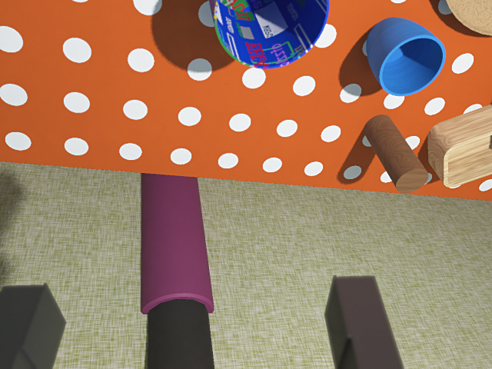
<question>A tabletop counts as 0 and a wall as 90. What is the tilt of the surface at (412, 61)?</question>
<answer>80 degrees</answer>
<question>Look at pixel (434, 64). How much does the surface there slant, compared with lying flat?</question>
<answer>89 degrees</answer>
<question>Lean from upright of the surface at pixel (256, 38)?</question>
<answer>1 degree</answer>
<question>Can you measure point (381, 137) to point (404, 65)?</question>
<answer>2.5 in</answer>
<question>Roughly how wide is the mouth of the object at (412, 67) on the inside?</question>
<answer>1.7 in</answer>
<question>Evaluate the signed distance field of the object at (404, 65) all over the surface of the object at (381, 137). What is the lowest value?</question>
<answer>1.9 in</answer>
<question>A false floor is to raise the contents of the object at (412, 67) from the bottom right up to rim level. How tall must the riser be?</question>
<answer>1.5 in</answer>
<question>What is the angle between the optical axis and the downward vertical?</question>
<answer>46 degrees</answer>
